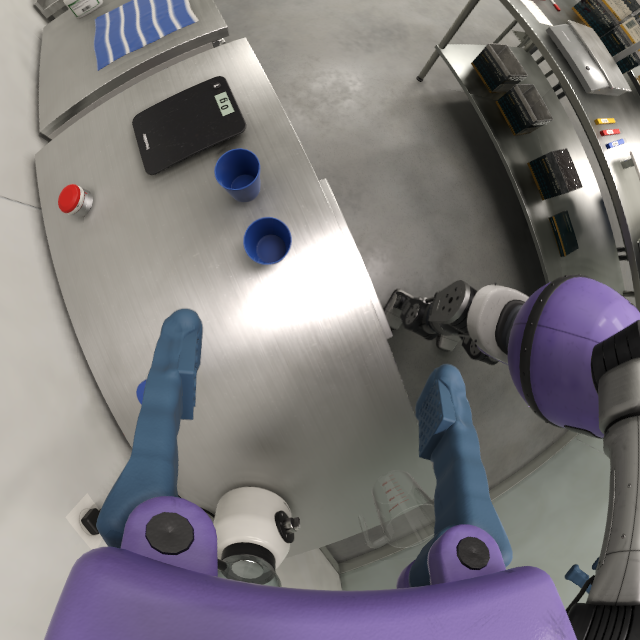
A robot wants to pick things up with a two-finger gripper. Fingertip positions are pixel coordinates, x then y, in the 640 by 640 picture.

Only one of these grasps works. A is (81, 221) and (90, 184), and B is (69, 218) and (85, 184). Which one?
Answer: B

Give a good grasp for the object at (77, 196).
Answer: [[68, 219], [83, 183]]

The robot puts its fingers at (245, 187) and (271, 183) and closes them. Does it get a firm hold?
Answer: No

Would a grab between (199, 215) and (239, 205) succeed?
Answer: No

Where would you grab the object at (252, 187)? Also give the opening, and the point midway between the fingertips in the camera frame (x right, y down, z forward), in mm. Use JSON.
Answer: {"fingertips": [[222, 204], [268, 176]], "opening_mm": 88, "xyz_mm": [-122, -213, 470]}

